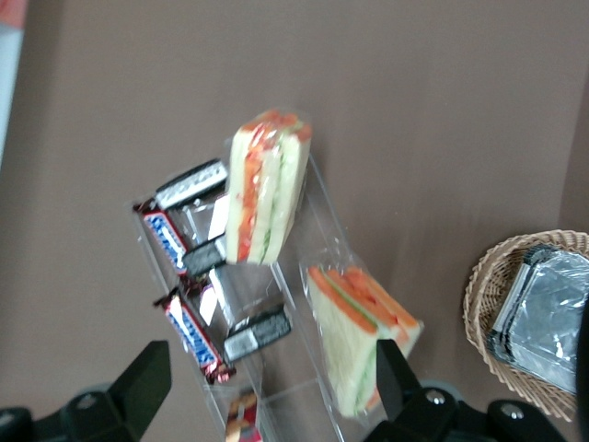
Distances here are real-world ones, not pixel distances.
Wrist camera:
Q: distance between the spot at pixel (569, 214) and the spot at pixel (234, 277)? 49.7cm
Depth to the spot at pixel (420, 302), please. 51.3cm
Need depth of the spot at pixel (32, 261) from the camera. 49.8cm
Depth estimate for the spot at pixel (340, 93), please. 50.3cm
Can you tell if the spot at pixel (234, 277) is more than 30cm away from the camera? yes
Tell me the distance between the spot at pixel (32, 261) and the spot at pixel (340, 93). 49.8cm
